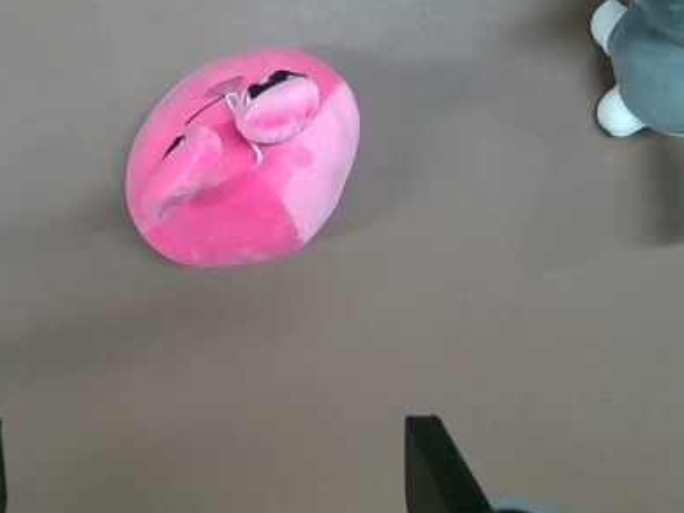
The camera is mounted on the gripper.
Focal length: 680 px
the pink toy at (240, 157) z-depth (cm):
43.4
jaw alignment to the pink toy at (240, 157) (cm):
right by 0.7, up by 4.4
